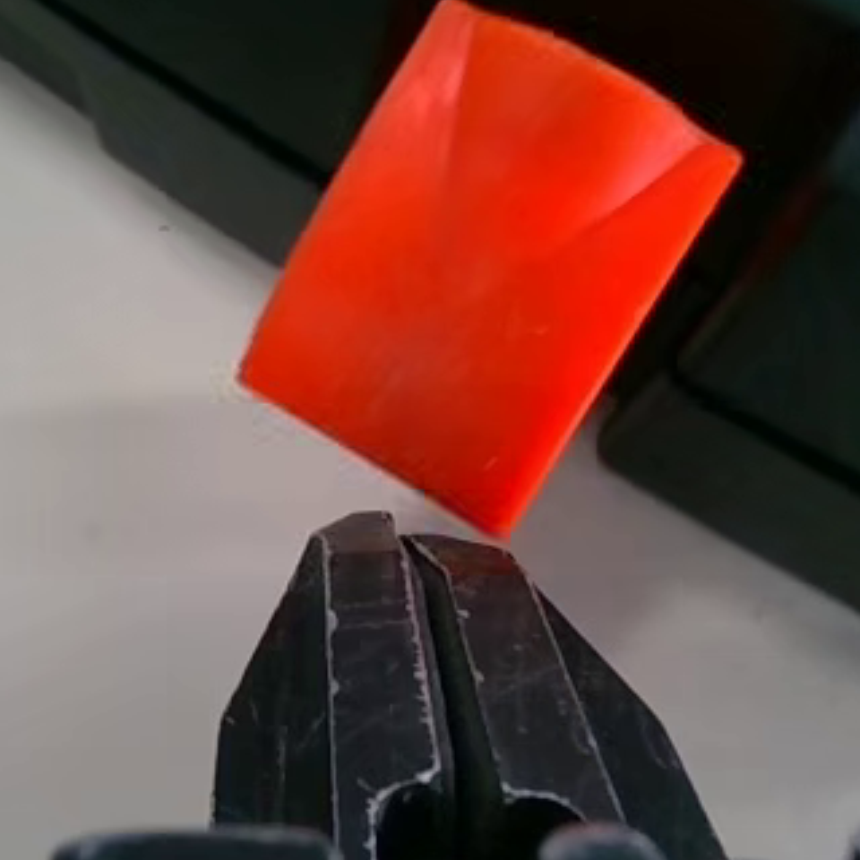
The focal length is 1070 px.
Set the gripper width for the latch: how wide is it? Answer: 2.6 cm
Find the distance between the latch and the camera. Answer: 7.8 cm
